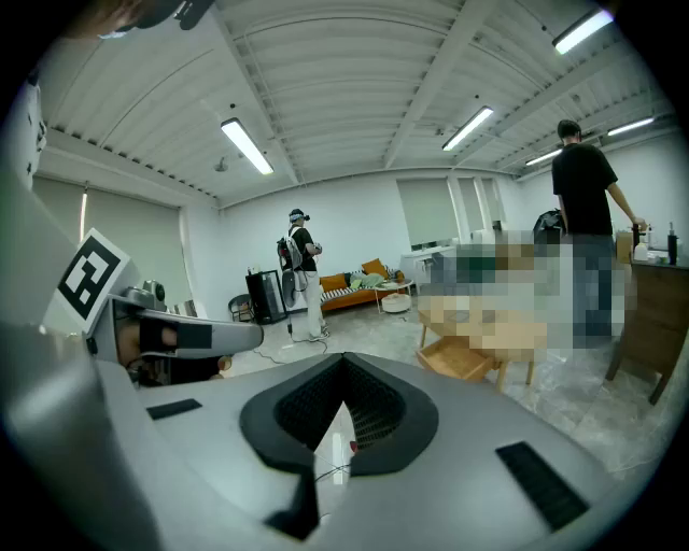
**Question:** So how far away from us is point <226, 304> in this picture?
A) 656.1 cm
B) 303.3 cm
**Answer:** B

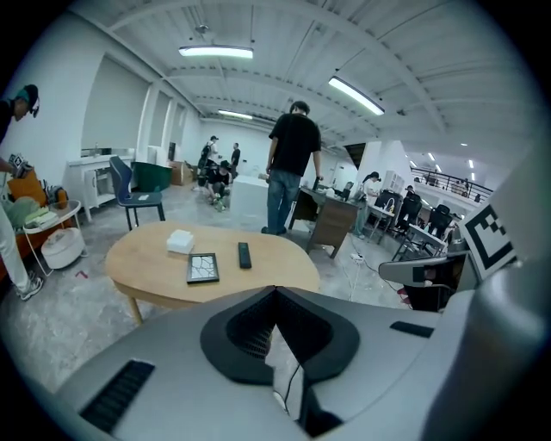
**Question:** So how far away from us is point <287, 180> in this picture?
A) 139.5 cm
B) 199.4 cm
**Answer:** A

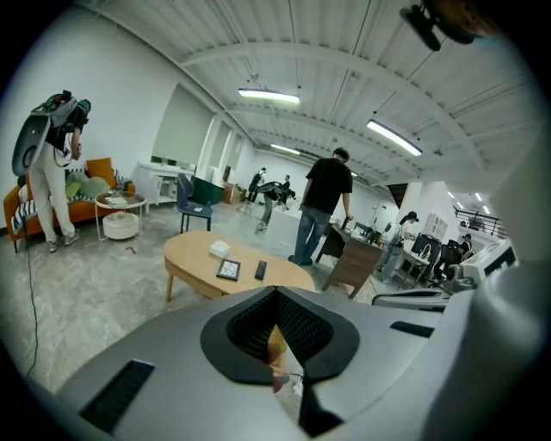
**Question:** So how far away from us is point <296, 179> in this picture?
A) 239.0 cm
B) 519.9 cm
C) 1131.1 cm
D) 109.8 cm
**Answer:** B

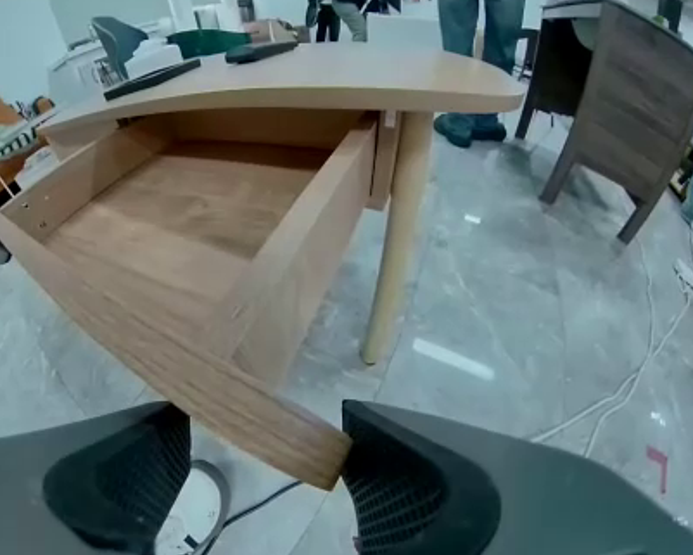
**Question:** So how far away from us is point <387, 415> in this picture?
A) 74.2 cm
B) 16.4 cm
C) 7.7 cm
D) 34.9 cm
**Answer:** C

